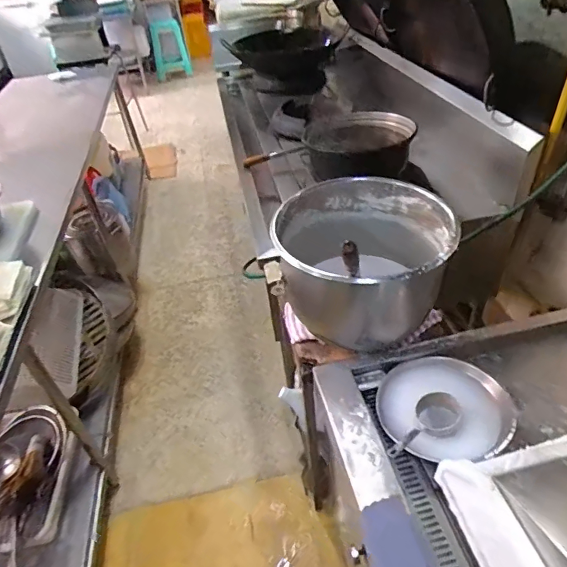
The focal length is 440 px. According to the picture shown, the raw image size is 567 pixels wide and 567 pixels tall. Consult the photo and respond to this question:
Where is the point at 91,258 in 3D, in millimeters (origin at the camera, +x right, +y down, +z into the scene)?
(-1032, -136, 2379)

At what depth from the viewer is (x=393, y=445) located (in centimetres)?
83.1

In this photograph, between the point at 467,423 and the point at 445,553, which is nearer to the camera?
the point at 445,553

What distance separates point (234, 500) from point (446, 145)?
1.958 meters

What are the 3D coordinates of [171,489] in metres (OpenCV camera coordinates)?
(-0.432, 0.790, 1.703)

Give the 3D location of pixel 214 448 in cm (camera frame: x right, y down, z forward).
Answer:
(-28.9, 68.7, 184.1)

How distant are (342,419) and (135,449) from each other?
4.152ft

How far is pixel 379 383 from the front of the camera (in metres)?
0.959

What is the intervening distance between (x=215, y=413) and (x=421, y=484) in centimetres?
128.5

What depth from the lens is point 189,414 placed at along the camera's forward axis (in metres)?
2.004

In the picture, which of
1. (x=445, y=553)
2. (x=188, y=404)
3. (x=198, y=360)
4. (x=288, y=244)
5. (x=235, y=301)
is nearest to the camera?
(x=445, y=553)

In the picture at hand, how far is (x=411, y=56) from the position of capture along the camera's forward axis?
7.390 ft

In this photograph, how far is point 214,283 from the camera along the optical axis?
2.670 m

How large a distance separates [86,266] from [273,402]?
4.086ft

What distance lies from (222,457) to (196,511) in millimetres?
224

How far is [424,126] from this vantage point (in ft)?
7.502

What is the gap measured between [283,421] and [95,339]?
0.852 m

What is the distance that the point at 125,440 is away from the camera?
1856 millimetres

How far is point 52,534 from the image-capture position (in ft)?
4.391

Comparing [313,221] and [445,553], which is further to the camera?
[313,221]

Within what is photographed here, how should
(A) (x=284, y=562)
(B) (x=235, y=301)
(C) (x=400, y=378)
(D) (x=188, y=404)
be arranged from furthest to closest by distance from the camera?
1. (B) (x=235, y=301)
2. (D) (x=188, y=404)
3. (A) (x=284, y=562)
4. (C) (x=400, y=378)

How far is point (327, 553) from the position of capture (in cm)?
147.1

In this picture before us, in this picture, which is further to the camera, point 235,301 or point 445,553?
point 235,301
